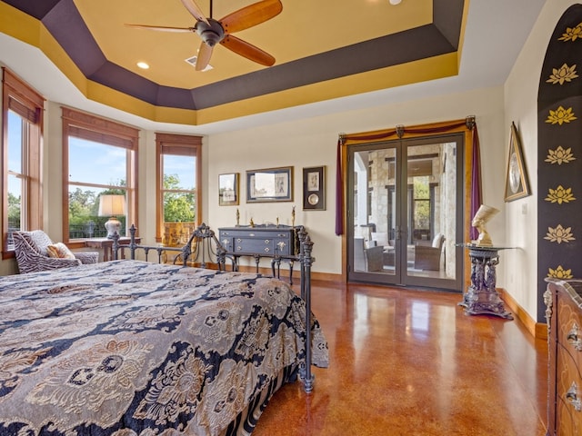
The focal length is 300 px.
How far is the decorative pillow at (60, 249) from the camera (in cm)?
399.6
